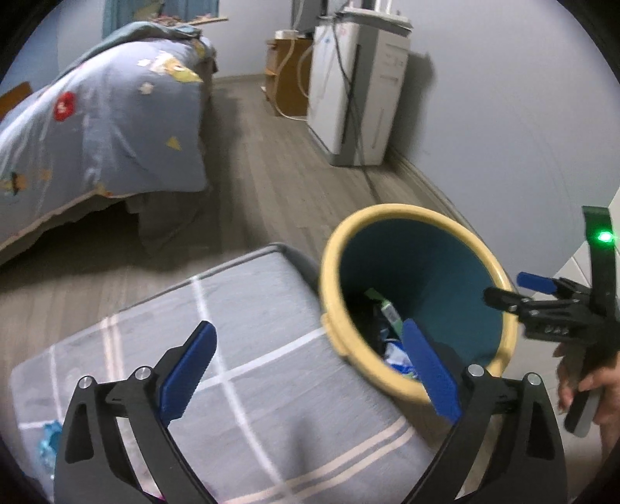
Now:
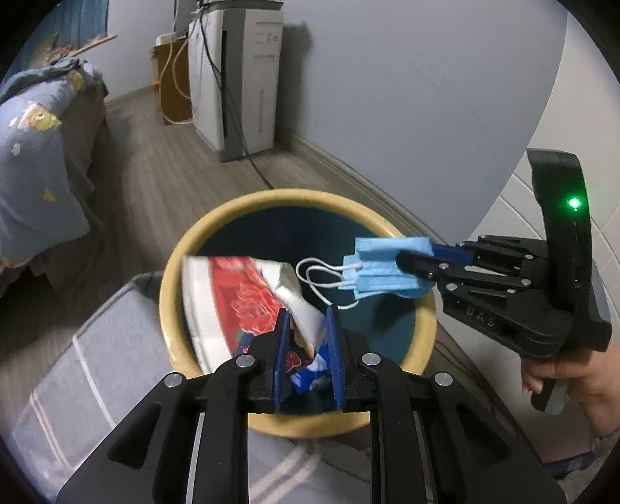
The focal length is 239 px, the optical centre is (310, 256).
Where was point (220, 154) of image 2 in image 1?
[333, 157]
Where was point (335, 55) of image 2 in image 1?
[454, 94]
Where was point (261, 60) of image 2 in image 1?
[386, 81]
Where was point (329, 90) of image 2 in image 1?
[444, 125]
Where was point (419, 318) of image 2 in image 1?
[505, 333]
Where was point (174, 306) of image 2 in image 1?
[335, 277]
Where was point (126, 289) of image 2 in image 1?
[268, 250]
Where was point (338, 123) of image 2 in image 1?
[447, 158]
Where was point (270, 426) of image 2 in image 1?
[404, 386]
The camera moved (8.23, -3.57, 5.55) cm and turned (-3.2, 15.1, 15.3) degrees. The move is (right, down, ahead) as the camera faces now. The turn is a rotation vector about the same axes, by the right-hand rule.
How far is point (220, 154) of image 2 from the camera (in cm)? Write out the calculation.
Match in image 1: (333, 157)
Lens distortion: too large to triangulate
Estimated depth ≈ 76.6 cm
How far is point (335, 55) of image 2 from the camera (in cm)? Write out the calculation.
Match in image 1: (454, 94)
Lens distortion: too large to triangulate
Estimated depth ≈ 50.6 cm
